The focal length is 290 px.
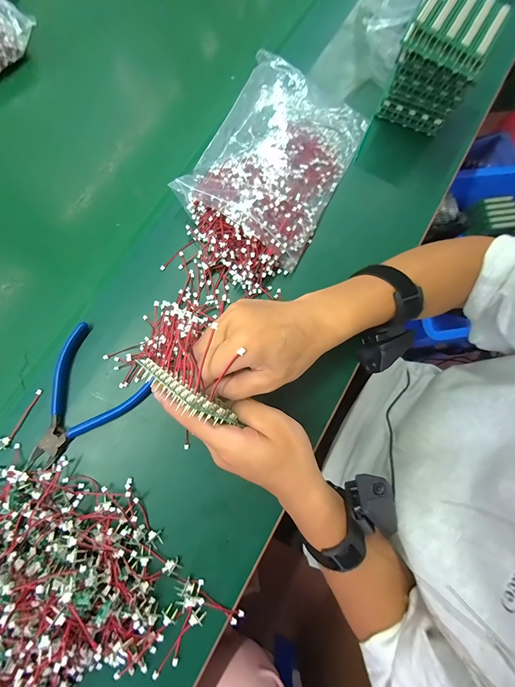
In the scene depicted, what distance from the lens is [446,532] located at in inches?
10.70

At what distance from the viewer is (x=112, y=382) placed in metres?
0.308

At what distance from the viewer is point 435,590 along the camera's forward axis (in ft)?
0.793

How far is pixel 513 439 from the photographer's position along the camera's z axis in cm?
26.1

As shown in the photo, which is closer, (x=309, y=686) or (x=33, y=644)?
(x=33, y=644)

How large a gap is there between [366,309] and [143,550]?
1.008 ft

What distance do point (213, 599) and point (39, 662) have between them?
0.137 meters

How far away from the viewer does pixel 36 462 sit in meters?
0.294

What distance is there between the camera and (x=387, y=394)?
47.4 cm

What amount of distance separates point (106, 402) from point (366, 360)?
0.896 ft

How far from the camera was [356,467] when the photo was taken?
1.448 feet

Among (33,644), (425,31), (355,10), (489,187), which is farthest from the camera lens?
(489,187)

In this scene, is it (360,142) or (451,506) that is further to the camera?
(360,142)

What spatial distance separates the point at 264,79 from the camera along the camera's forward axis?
15.35 inches

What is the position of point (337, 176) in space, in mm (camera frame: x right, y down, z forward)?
(102, -214, 369)

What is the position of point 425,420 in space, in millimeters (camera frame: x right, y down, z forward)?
(204, 93, 348)

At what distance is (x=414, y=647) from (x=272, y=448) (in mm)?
202

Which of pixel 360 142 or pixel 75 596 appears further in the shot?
pixel 360 142

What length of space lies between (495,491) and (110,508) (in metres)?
0.355

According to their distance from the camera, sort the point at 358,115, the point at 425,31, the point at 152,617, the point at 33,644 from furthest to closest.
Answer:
the point at 358,115, the point at 425,31, the point at 152,617, the point at 33,644

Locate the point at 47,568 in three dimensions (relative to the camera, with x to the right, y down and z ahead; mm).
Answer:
(-182, 195, 249)

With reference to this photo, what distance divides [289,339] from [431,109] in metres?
0.393

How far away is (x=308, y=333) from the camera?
226 mm
